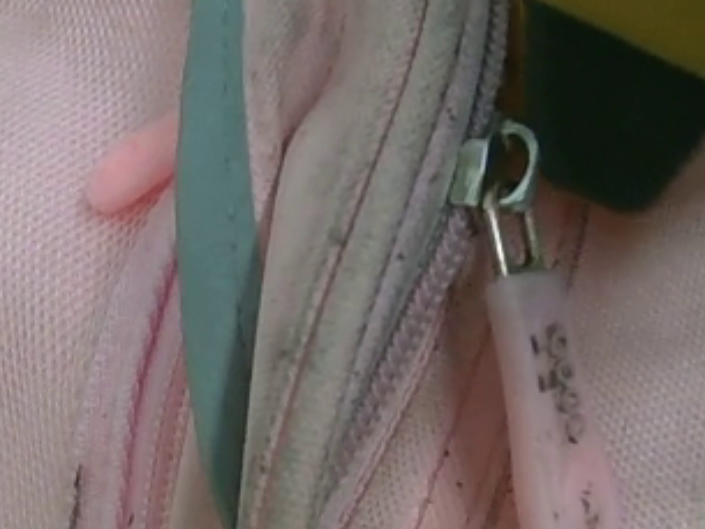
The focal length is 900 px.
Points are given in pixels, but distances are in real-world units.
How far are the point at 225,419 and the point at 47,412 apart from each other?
0.168ft

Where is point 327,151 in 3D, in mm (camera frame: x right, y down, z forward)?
(-3, -12, 99)

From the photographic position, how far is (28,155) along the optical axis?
0.15 meters

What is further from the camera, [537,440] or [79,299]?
[79,299]

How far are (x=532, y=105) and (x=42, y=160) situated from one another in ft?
0.30

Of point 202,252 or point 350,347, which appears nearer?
point 350,347

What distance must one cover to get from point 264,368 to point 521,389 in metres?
0.03

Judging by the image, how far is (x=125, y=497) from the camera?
0.12 metres

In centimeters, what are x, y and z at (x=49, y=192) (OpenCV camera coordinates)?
(-5.2, -1.2, 15.1)

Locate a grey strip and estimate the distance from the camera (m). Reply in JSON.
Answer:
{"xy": [211, 255], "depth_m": 0.111}

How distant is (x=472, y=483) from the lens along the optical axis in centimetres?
10.6

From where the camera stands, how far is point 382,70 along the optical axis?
98 mm

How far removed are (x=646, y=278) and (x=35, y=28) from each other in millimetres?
120

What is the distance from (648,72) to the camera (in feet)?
0.34

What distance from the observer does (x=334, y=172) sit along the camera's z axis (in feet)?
0.31

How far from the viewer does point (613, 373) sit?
11.1 centimetres

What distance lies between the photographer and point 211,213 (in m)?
0.11
